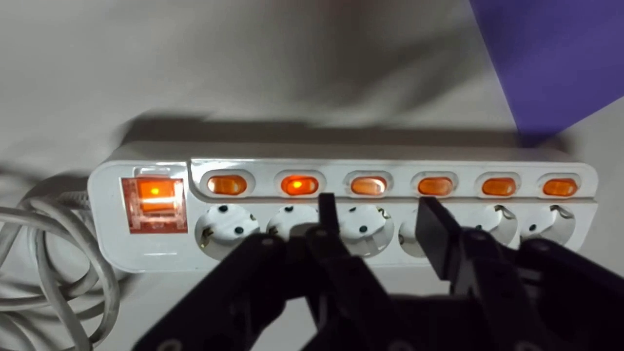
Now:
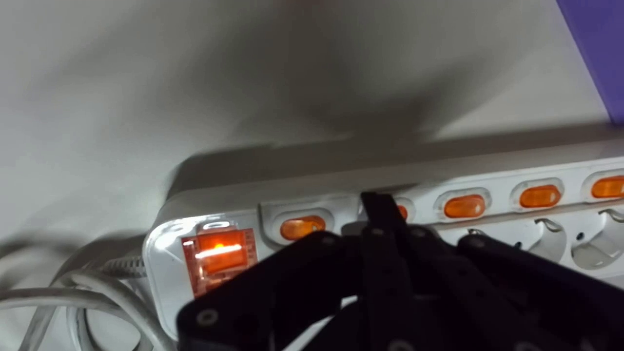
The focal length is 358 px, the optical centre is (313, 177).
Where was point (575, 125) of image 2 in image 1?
[488, 131]
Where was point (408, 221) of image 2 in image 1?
[319, 192]
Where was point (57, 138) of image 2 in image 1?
[30, 81]
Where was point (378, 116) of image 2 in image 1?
[311, 100]
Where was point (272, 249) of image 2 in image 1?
[199, 200]
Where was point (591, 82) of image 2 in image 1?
[504, 95]
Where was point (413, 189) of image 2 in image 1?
[327, 165]
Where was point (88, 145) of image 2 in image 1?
[56, 91]
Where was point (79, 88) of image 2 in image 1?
[51, 42]
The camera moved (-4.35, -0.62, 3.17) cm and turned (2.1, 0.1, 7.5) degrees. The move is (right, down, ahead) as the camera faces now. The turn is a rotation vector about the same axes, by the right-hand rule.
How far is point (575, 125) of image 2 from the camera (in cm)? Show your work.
Same point in image 1: (488, 131)
Lens distortion: small
Corrected for the turn = (488, 131) rotated by (-2.1, -0.1, -7.5) degrees = (480, 122)
Shift in x = 480 - 575 = -95 px
Pixels from centre = 480 - 313 = 167 px
Depth = (focal length * move right - pixels from centre * move ahead) / shift = (358 * (-4.35) - 167 * 3.17) / (-95) = (-1557.3 - 529.39) / (-95) = -2086.69 / (-95) = 22.0 cm
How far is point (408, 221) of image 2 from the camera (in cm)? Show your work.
Same point in image 1: (319, 192)
Lens distortion: small
Corrected for the turn = (319, 192) rotated by (-2.1, -0.1, -7.5) degrees = (321, 204)
Shift in x = 321 - 408 = -87 px
Pixels from centre = 321 - 313 = 8 px
Depth = (focal length * move right - pixels from centre * move ahead) / shift = (358 * (-4.35) - 8 * 3.17) / (-87) = (-1557.3 - 25.36) / (-87) = -1582.66 / (-87) = 18.2 cm
